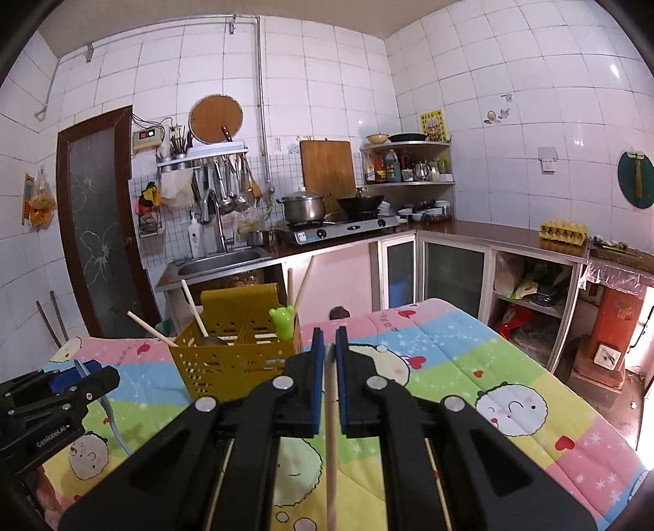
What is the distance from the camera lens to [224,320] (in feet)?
1.02

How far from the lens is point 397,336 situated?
1.395 ft

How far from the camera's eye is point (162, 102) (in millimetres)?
1125

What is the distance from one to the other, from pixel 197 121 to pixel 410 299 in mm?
1895

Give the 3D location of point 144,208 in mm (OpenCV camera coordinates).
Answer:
(-1079, -349, 1165)

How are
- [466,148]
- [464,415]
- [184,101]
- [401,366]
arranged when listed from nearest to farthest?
[464,415] < [401,366] < [184,101] < [466,148]

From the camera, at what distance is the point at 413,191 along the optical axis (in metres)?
2.12

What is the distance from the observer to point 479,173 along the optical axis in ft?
5.11

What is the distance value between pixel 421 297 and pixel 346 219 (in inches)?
29.32

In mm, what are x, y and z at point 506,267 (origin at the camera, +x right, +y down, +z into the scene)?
(965, -2, 1116)

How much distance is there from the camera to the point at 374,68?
1819mm

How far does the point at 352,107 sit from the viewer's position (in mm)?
1811

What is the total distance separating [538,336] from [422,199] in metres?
1.49

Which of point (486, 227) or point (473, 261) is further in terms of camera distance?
point (486, 227)

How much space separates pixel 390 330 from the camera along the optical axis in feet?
1.47

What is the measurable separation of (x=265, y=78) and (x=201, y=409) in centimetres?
202.0

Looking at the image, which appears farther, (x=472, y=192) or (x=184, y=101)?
(x=472, y=192)
